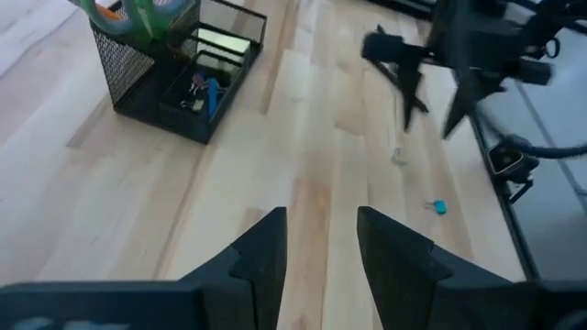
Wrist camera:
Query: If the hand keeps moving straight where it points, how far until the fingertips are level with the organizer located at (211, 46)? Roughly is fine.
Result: 328 millimetres.
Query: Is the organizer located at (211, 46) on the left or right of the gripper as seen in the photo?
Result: Left for the organizer located at (211, 46).
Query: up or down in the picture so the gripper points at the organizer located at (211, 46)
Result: Move up in the image.
